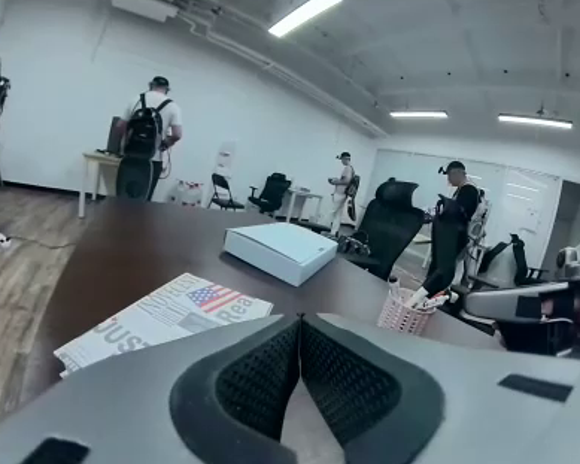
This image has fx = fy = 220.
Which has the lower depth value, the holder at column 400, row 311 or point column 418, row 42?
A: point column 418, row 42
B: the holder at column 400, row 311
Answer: B
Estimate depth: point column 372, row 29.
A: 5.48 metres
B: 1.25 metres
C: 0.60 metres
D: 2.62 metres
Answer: D
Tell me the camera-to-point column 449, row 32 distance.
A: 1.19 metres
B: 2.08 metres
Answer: B
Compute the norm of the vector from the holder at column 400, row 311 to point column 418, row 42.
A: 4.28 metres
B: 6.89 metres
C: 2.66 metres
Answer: A
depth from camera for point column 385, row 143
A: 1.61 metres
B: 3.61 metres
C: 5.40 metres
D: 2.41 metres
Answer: C
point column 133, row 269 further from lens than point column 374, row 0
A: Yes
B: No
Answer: B
